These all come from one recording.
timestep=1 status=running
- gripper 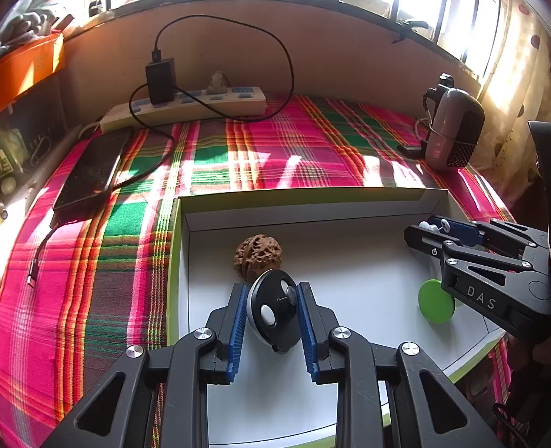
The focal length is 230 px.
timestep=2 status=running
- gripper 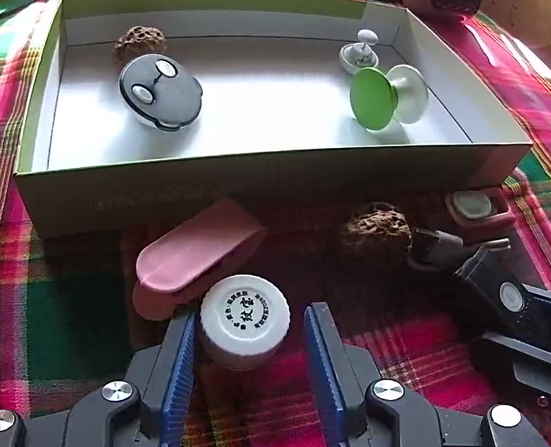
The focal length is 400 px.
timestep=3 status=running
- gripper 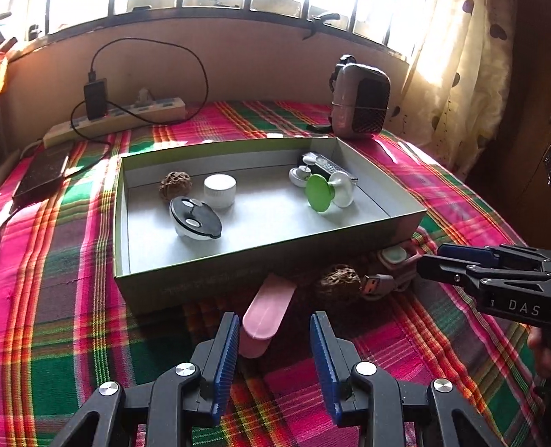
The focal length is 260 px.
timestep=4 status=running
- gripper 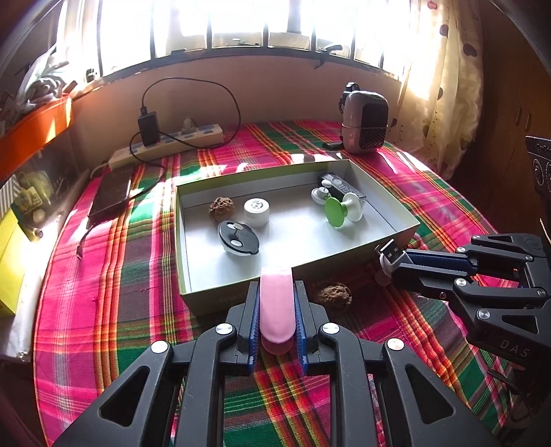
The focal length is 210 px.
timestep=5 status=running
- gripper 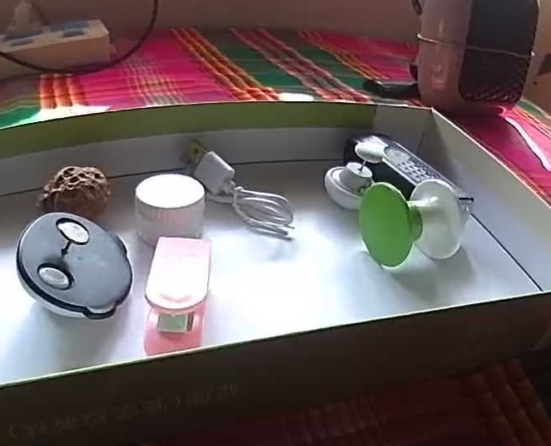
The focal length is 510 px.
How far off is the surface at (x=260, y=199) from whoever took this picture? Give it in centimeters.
21cm
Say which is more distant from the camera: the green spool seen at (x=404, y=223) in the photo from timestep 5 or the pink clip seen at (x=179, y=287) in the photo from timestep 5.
the green spool
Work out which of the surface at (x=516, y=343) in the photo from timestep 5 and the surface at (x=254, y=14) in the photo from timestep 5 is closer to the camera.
the surface at (x=516, y=343) in the photo from timestep 5
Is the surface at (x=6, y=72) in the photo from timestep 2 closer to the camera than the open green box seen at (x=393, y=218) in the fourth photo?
yes
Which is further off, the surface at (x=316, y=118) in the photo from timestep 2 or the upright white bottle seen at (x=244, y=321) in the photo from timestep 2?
the surface at (x=316, y=118) in the photo from timestep 2
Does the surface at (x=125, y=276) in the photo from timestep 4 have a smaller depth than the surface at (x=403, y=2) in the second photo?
yes
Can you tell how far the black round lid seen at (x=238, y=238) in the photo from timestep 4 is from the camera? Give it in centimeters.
19cm
